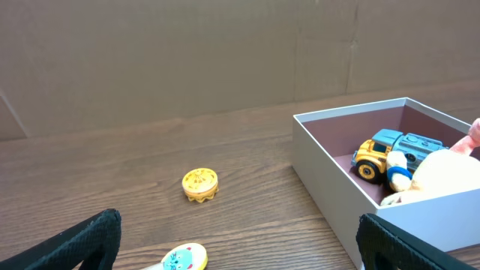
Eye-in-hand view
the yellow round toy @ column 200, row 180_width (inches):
1.9
